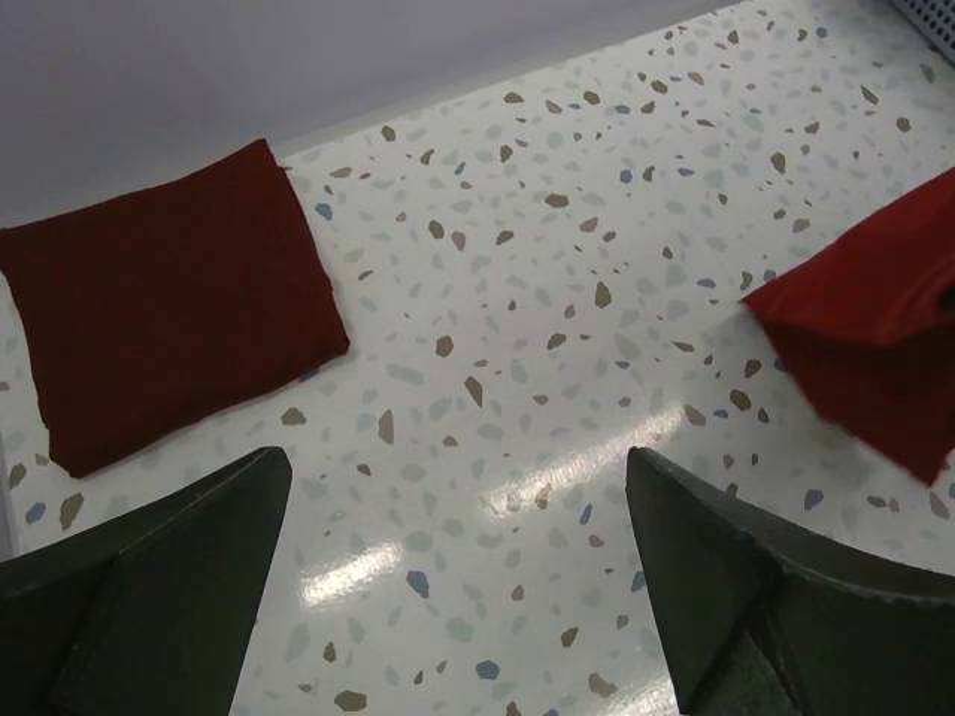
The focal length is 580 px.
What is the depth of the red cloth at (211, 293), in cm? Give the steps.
Physical size ≈ 23.4 cm
Edge pixels: (30, 357), (317, 257)
Apparent size = sqrt((317 - 30)^2 + (357 - 257)^2) = 304 px
Depth = focal length * physical size / apparent size = 580 * 23.4 / 304 = 44.6 cm
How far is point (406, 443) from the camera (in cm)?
44.7
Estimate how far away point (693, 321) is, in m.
0.49
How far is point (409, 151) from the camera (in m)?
0.55
